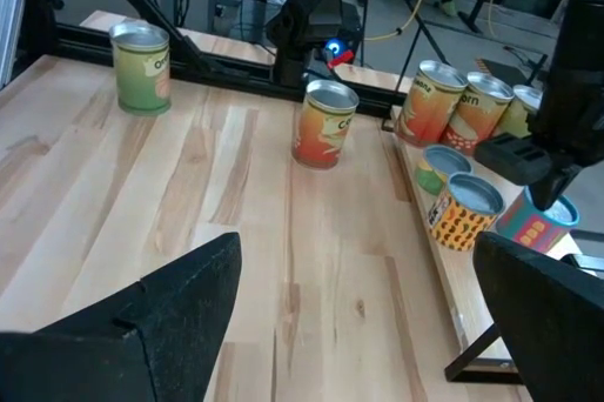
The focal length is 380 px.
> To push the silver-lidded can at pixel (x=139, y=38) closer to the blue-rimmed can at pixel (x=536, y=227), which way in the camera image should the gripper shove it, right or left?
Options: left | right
right
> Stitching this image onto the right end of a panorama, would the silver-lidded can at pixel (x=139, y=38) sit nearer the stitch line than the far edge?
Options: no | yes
yes
